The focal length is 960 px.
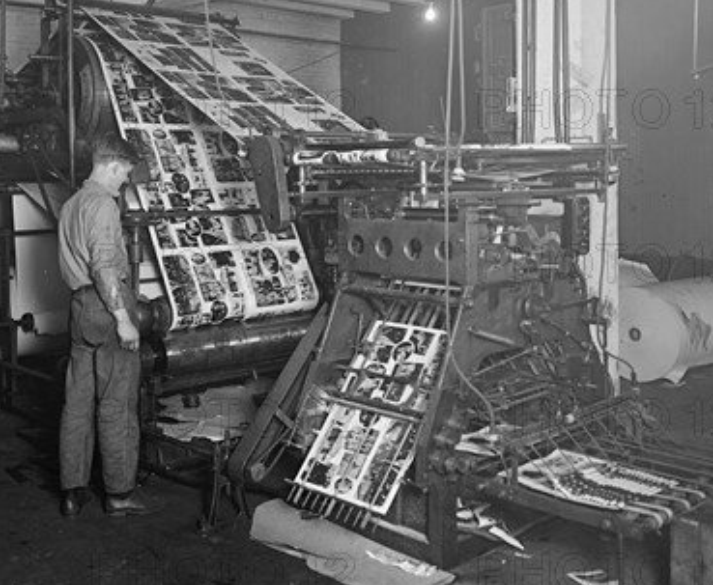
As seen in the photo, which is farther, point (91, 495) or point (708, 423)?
point (708, 423)

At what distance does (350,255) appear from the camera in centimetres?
461

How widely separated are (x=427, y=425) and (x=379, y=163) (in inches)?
44.5

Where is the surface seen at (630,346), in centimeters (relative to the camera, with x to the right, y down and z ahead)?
(205, 40, 743)

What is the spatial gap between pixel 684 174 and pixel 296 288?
17.7 ft

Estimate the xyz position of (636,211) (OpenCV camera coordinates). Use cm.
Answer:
(288, -84, 1016)

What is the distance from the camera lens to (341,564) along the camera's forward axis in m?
4.05

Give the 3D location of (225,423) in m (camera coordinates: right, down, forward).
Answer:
(-0.80, 0.79, 5.81)

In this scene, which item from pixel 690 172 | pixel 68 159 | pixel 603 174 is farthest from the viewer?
pixel 690 172

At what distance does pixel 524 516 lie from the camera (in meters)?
4.62

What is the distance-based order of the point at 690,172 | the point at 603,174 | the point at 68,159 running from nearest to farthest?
the point at 603,174
the point at 68,159
the point at 690,172

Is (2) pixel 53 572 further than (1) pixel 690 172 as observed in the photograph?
No

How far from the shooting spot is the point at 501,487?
12.4ft

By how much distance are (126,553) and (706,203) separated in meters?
7.27

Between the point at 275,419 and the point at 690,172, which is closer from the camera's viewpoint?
the point at 275,419

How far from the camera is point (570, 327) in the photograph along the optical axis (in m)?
4.65

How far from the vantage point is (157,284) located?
19.1 feet

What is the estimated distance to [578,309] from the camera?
469cm

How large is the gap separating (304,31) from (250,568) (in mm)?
9519

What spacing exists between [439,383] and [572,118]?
7.79 feet

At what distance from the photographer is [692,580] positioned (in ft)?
11.6

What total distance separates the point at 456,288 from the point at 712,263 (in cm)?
625

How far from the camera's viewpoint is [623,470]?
4022mm
